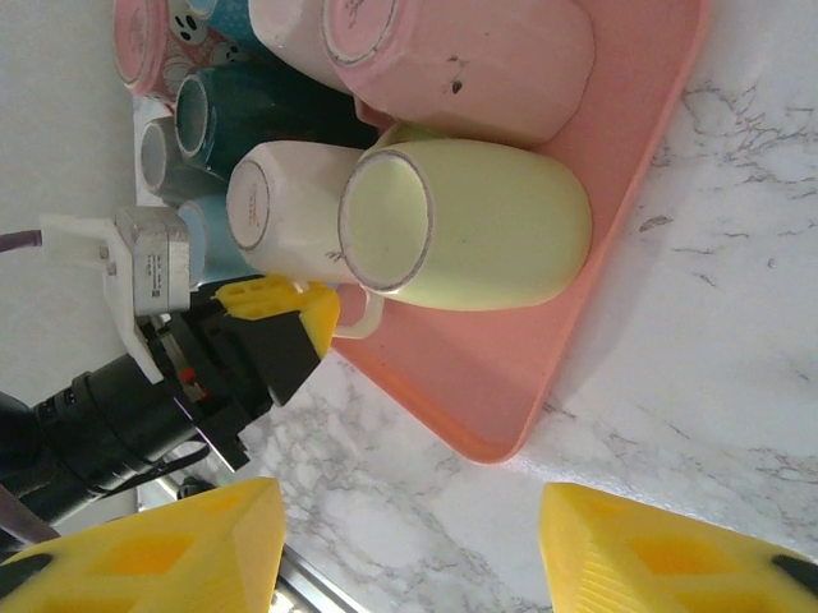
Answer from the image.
> Measuring in pixels up from the bottom edge of the photo, is the pink mug at (495, 70) at a lesser height than the white mug at (285, 188)?
no
> Which appears later when sweeping across the photo from right to left, the white mug at (285, 188) or the pink mug at (495, 70)?
the white mug
> If I tell you to grab whichever is farther right in the image, which do you take, the pink mug at (495, 70) or the white mug at (285, 188)?
the pink mug
